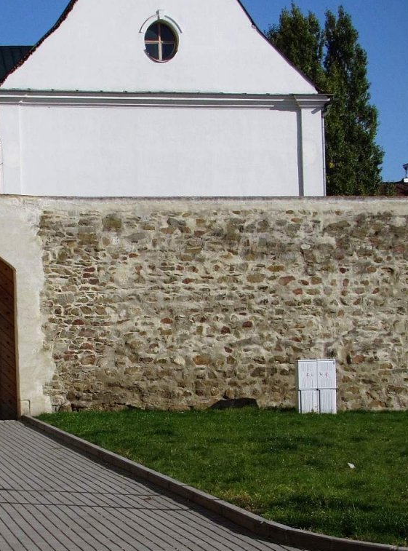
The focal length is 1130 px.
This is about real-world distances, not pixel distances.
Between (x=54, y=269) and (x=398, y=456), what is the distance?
741 centimetres

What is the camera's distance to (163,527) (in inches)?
403

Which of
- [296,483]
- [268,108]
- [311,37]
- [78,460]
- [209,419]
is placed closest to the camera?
[296,483]

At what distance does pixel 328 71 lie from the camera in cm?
5444

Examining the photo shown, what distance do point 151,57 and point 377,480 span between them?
22175 millimetres

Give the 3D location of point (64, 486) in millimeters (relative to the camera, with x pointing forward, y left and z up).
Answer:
(12214, 1533, -2317)

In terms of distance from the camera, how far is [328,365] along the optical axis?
19426mm

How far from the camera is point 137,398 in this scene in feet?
63.8

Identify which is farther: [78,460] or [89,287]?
[89,287]

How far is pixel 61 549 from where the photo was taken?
9222 millimetres

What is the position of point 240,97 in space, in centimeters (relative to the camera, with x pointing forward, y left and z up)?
(3269, -102, 502)

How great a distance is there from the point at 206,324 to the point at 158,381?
1302 millimetres

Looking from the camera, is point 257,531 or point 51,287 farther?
point 51,287

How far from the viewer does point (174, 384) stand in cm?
1959

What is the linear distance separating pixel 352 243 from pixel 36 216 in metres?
5.73

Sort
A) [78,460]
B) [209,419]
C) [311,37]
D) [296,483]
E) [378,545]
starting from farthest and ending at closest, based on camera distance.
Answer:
[311,37] → [209,419] → [78,460] → [296,483] → [378,545]

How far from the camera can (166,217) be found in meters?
19.8

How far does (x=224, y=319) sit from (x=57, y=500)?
8851 millimetres

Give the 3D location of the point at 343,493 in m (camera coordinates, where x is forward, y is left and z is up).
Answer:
(11.29, -1.40, -2.18)

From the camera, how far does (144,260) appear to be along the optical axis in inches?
772

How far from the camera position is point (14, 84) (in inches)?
1233

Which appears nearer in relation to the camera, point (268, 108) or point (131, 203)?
point (131, 203)

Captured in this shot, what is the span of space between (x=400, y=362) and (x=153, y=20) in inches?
607
